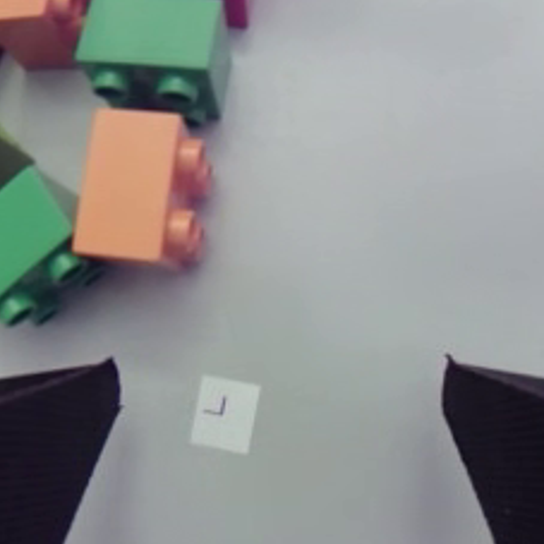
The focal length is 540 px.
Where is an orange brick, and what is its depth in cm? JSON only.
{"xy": [137, 183], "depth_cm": 10.8}
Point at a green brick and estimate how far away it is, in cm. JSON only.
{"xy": [3, 250], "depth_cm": 10.6}
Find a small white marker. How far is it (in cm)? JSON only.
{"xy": [224, 413], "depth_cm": 13.2}
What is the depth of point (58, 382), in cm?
8.2
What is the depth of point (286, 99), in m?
0.14
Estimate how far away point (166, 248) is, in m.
0.11
